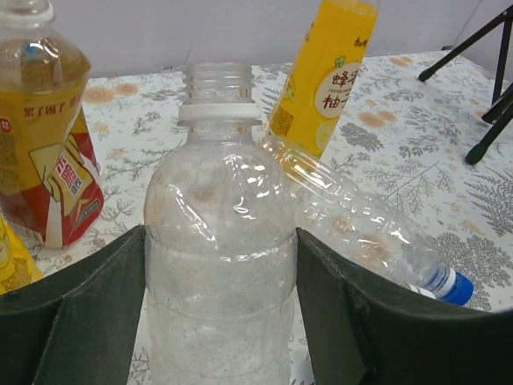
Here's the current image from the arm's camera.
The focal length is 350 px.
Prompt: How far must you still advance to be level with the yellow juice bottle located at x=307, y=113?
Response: about 0.181 m

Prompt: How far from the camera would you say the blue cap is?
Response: about 0.283 m

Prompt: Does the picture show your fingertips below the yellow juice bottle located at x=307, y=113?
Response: yep

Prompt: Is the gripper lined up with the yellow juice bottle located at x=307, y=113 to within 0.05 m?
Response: nope

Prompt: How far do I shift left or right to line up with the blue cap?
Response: 0.195 m to the right

